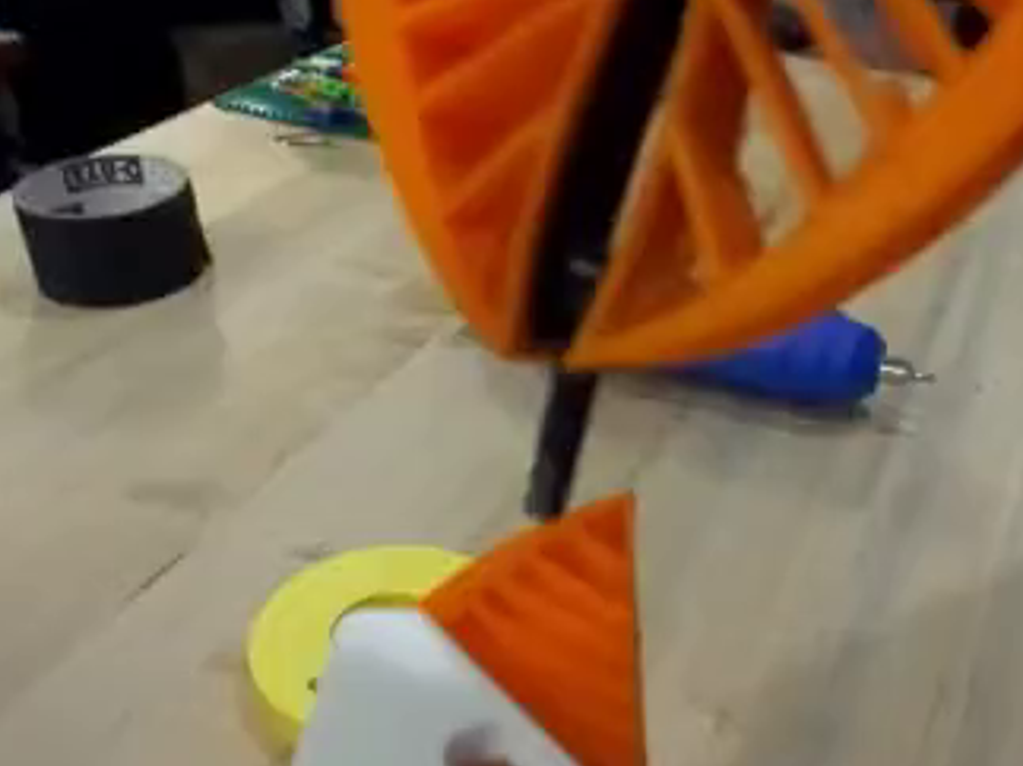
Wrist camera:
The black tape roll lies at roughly 23.1 in from the camera.
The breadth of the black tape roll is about 3.2 in.
